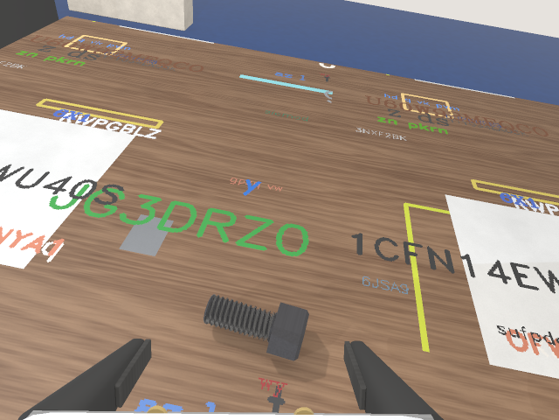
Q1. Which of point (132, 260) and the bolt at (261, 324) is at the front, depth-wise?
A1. the bolt at (261, 324)

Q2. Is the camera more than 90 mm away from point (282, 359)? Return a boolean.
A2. true

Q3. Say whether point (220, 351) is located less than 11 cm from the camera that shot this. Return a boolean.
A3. false

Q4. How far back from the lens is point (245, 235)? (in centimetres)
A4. 27.0 cm

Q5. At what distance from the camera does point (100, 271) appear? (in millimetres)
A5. 234 mm

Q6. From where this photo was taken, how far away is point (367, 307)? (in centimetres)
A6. 23.8 cm

